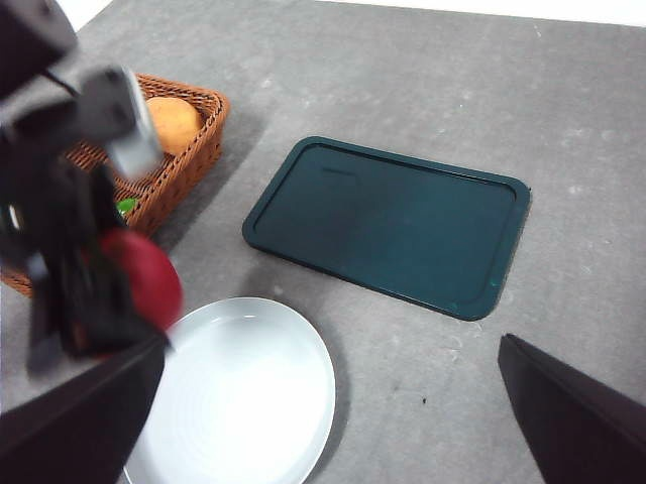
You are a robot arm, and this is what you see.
Based on this wrist cam shot, is the tomato left of where the TCP is now?
Answer:
yes
Tool tip moves 0.2 metres along its heading. Still short of the tomato afterwards?
Answer:
no
